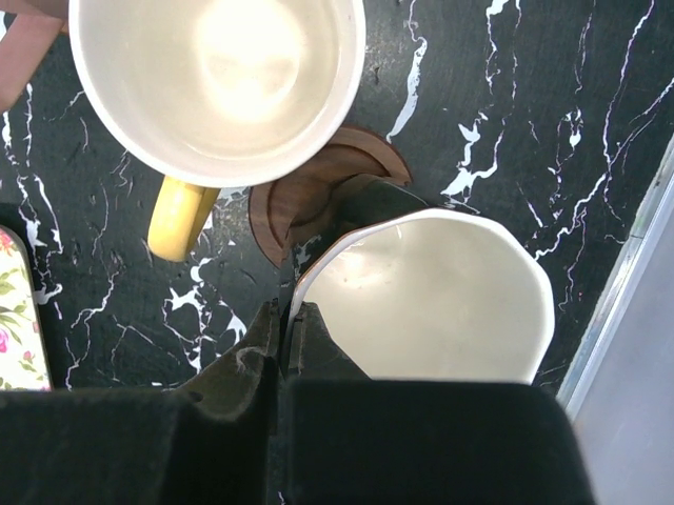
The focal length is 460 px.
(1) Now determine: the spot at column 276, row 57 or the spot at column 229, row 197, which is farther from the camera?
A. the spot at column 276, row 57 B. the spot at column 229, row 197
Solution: B
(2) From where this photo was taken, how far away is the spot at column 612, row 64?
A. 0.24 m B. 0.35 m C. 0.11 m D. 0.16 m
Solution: A
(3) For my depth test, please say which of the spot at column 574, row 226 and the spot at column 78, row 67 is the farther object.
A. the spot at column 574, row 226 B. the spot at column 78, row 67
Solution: A
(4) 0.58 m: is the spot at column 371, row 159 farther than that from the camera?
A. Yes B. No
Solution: B
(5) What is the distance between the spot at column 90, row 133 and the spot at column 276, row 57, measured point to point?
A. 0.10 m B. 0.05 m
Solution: A
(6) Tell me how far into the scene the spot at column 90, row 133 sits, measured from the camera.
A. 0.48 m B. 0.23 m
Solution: B
